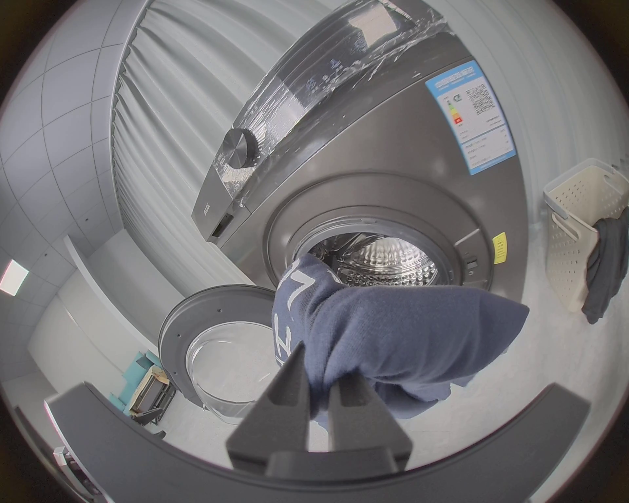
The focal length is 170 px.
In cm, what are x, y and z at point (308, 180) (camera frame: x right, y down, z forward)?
(-0.9, -9.5, 21.8)

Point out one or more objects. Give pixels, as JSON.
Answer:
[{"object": "dark garment", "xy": [606, 263]}]

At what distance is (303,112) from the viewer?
6.14 inches

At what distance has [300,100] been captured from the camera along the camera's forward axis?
149mm

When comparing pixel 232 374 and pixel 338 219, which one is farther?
pixel 232 374

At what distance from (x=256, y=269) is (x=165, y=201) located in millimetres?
1589

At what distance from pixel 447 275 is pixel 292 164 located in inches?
11.46

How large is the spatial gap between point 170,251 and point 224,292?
7.718 feet

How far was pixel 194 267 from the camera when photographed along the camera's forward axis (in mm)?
1819

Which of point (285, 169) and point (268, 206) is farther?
point (268, 206)

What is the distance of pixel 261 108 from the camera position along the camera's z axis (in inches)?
6.75

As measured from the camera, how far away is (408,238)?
22.2 centimetres

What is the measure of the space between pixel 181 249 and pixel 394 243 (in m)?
2.167

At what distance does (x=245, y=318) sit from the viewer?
0.371 meters

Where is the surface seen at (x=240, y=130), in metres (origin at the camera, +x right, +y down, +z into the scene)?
(-0.100, -0.162, 0.187)

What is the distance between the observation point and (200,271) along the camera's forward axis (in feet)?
5.962

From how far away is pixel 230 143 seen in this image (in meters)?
0.204

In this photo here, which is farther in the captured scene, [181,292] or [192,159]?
[181,292]
